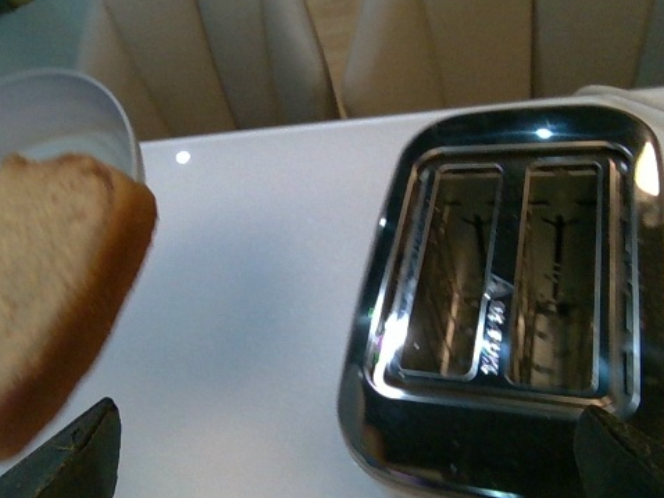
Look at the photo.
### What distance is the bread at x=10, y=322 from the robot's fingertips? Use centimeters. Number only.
12.9

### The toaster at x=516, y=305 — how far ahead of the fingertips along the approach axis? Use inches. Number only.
6.5

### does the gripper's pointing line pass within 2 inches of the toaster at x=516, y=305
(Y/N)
N.

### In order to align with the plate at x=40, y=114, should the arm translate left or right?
left

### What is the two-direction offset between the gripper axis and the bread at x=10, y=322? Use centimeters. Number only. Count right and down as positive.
(-10.2, 2.6)

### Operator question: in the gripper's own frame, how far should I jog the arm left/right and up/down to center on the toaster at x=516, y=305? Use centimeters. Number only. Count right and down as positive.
(10.0, 7.4)

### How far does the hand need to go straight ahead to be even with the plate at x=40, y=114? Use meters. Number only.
0.222

